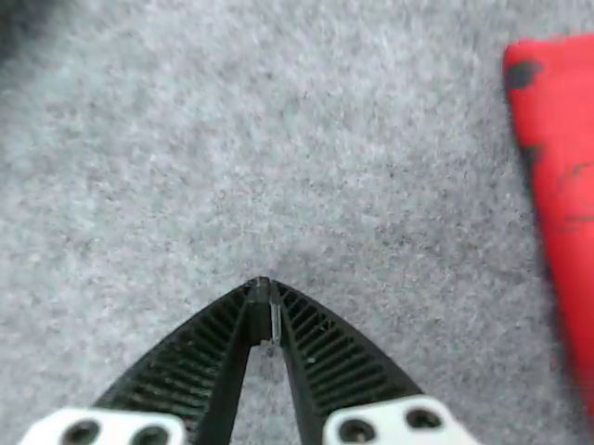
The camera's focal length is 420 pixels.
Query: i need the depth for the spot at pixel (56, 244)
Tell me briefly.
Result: The distance from the camera to the spot at pixel (56, 244) is 12.5 centimeters.
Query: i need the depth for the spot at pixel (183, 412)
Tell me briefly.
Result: The distance from the camera to the spot at pixel (183, 412) is 7.8 centimeters.
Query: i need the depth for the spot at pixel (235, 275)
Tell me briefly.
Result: The distance from the camera to the spot at pixel (235, 275) is 12.9 centimeters.
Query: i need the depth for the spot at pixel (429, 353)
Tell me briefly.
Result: The distance from the camera to the spot at pixel (429, 353) is 13.4 centimeters.
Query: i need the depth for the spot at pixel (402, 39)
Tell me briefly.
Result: The distance from the camera to the spot at pixel (402, 39) is 13.1 centimeters.
